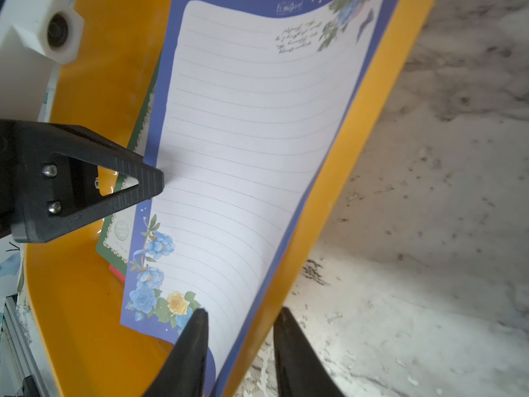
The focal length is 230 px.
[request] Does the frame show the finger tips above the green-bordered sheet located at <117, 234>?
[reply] no
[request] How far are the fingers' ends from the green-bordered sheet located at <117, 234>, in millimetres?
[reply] approx. 185 mm
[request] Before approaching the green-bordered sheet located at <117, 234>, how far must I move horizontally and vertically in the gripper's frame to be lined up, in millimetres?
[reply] 124 mm to the left, 51 mm down
